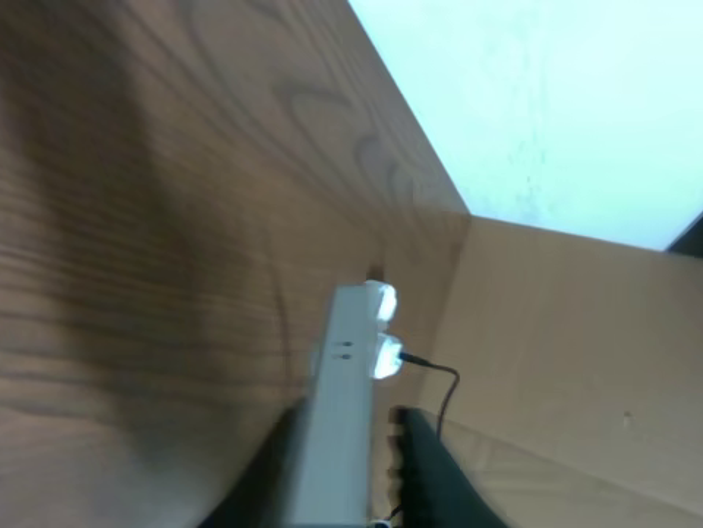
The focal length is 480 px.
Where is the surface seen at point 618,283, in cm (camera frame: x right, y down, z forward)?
(48.5, 3.6, 84.2)

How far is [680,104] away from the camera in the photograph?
0.40 metres

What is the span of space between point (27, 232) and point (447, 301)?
2.687 ft

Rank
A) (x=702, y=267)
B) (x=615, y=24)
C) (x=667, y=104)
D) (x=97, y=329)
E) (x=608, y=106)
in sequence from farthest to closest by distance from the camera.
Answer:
(x=702, y=267) > (x=608, y=106) > (x=667, y=104) > (x=615, y=24) > (x=97, y=329)

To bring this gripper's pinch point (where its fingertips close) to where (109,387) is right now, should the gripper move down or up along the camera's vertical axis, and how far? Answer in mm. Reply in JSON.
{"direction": "down", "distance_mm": 37}

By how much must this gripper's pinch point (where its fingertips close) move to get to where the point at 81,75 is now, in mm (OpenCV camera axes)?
(-127, -120, 127)

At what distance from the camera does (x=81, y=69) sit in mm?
221

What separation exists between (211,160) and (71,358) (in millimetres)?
139

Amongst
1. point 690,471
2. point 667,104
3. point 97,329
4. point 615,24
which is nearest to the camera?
point 97,329

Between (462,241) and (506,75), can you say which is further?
(462,241)

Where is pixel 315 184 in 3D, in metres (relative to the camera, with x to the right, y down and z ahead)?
(-0.032, -0.071, 0.424)

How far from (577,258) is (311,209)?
0.65 m

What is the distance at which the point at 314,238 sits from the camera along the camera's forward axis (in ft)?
1.46

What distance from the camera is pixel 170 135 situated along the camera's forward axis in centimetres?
27.4

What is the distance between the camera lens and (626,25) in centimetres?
33.1

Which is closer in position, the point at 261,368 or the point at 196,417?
the point at 196,417

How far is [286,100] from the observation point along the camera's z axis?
359 millimetres

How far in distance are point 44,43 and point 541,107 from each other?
1.421 feet

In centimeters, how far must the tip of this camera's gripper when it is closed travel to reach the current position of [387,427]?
72.7

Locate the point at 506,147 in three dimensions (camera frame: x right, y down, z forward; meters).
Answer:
(0.198, -0.149, 0.602)

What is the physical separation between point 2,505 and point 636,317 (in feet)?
2.93

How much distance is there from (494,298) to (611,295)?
20.8cm

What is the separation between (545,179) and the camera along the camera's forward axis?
66.8cm

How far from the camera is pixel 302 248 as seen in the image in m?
0.43

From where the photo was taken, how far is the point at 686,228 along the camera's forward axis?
687 mm

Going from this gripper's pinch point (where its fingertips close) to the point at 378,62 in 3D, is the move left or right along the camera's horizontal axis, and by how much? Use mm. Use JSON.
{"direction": "right", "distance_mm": 25}

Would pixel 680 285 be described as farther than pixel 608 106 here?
Yes
